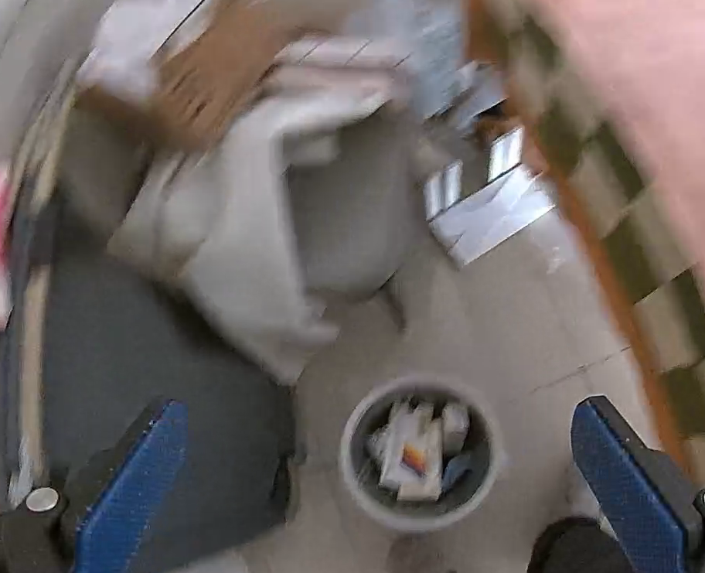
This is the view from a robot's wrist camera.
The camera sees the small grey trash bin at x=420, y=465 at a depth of 74.0 centimetres.
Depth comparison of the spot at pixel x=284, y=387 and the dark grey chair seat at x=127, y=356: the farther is the spot at pixel x=284, y=387.
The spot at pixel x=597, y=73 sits 30.4 centimetres from the camera.
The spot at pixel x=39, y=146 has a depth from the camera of 42.6 centimetres.
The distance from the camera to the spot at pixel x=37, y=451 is 32.3 centimetres.
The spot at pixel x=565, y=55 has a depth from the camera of 34.2 centimetres.
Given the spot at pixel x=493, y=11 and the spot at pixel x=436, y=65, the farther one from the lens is the spot at pixel x=436, y=65.
